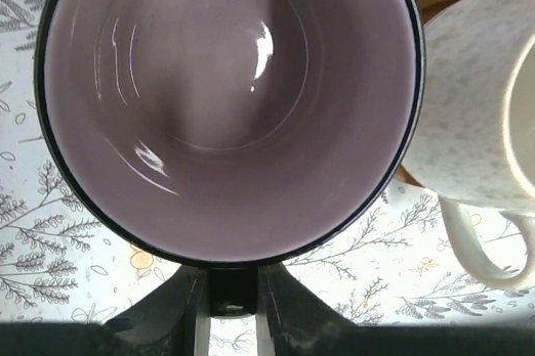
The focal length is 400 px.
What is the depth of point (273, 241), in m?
0.103
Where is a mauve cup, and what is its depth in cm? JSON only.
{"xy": [228, 91], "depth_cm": 13.0}
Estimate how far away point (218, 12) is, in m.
0.122
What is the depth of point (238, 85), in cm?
13.0
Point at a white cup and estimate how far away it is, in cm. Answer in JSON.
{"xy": [490, 145], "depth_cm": 13.7}
